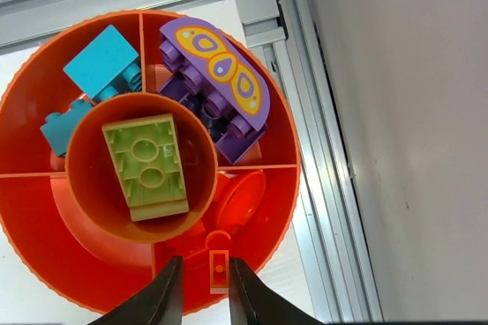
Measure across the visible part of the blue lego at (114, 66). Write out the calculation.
True span ≈ 3.1 cm
Endpoints: (86, 93), (134, 48)
Span in pixels = √((134 − 86)² + (93 − 48)²) = 66 px
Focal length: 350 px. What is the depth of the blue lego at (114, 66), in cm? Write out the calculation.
Depth = focal length × true span / span in pixels = 350 × 3.1 / 66 = 16.4 cm
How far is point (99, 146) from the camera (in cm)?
16.3
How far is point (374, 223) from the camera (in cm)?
28.0
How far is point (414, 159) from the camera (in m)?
0.217
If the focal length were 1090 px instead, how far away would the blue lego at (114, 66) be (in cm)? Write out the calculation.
Depth = focal length × true span / span in pixels = 1090 × 3.1 / 66 = 51.2 cm
